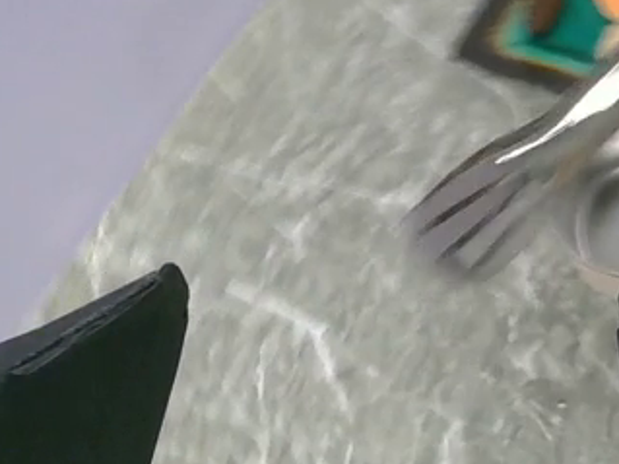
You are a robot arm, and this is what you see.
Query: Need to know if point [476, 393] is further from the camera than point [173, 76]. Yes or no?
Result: no
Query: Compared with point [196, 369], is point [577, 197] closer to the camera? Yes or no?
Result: yes
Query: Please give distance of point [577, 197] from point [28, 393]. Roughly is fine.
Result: 0.46 meters
